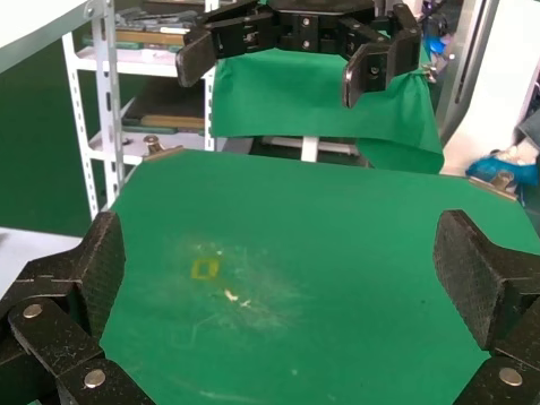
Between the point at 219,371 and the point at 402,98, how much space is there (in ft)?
3.409

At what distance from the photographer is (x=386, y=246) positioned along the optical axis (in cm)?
67.0

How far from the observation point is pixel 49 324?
3.95 inches

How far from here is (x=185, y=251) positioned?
0.620m

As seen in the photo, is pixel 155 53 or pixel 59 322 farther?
pixel 155 53

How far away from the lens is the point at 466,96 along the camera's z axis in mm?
1733

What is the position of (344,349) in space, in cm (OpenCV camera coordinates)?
(7.7, 15.3, 52.2)

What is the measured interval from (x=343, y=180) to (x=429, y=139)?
638 millimetres

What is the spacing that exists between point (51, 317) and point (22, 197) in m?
2.111

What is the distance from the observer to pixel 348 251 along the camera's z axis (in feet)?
2.142

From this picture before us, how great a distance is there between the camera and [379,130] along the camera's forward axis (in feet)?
4.503

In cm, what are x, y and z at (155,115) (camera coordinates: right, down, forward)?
(-44.6, -33.7, 188.8)

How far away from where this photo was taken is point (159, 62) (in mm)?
1655

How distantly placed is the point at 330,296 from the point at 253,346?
0.391 ft

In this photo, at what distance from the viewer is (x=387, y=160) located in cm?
142.1

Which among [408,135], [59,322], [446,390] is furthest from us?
[408,135]

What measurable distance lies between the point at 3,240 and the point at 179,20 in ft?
4.164

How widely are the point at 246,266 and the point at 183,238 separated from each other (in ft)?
0.310

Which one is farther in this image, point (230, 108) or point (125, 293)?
point (230, 108)

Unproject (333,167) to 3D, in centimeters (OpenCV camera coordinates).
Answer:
(10.4, -5.8, 82.9)

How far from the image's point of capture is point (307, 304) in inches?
22.32

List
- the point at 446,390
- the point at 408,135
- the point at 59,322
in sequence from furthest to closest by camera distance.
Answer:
the point at 408,135
the point at 446,390
the point at 59,322

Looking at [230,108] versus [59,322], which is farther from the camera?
[230,108]
